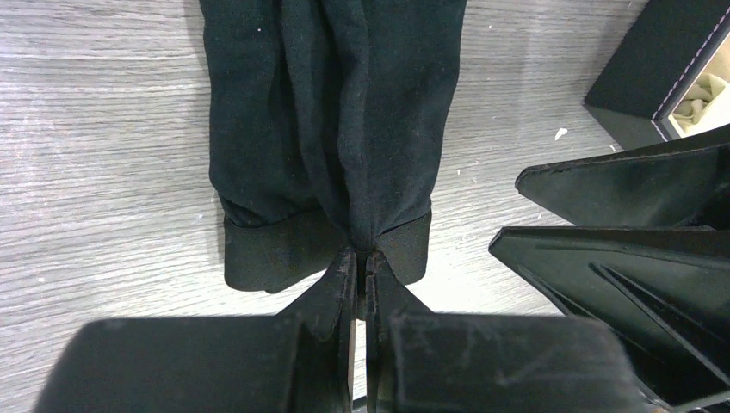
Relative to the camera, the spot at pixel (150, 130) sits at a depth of 0.142 m.
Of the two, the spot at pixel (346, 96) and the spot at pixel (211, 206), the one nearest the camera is the spot at pixel (346, 96).
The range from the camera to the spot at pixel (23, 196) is 0.134 m.
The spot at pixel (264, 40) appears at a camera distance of 0.137 m.
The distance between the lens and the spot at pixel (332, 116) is 0.144 m.
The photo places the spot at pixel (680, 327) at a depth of 0.119 m.
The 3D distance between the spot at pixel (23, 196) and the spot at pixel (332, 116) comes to 0.117 m.
